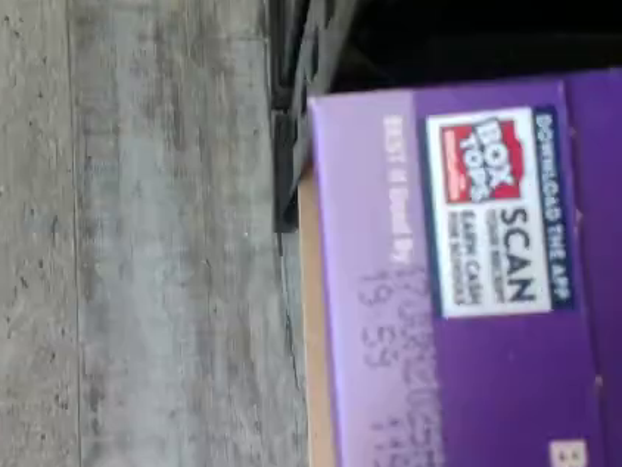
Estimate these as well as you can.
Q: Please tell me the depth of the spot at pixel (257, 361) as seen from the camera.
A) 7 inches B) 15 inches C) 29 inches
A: B
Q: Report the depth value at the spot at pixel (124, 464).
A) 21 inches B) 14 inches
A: B
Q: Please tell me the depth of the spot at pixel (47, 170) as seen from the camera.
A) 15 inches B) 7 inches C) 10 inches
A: A
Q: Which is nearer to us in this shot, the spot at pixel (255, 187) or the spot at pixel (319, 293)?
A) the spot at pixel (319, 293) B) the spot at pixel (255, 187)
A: A
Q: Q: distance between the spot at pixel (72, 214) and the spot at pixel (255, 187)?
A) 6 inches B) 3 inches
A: B
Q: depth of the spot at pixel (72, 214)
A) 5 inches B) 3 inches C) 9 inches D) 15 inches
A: D
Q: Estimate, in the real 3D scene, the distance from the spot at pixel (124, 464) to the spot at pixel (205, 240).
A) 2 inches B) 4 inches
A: B
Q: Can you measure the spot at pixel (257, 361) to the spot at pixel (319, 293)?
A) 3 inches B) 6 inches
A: A
